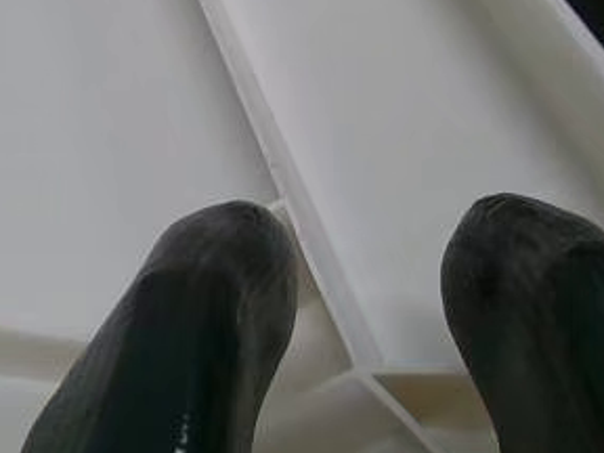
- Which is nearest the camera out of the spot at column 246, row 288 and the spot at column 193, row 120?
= spot at column 246, row 288
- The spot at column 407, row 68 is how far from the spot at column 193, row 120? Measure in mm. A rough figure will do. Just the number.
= 39
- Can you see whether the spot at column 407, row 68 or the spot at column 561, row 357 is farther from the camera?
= spot at column 407, row 68
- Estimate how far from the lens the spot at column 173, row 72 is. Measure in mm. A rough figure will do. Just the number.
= 160
